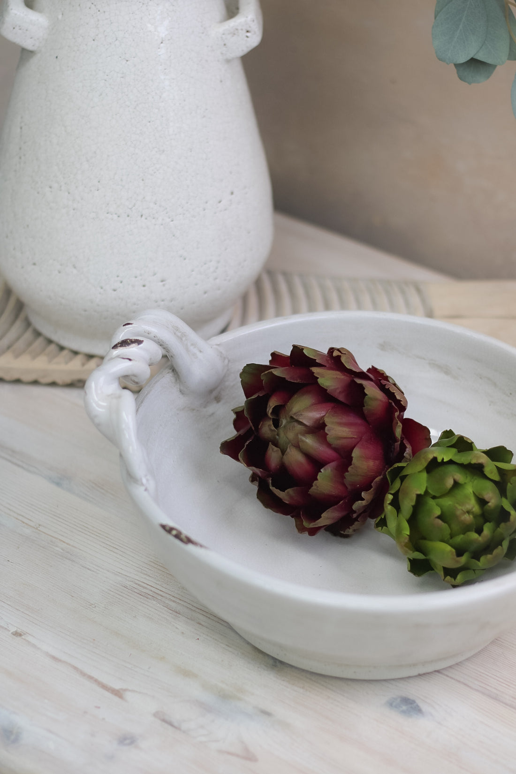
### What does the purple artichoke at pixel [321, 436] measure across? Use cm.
Something like 10.1 centimeters.

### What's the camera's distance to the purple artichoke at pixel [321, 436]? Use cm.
Somewhere near 54.9 centimeters.

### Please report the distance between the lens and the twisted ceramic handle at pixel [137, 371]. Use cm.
53.8 centimeters, roughly.

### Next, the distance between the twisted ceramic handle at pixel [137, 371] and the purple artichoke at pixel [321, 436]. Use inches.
Just about 3.9 inches.

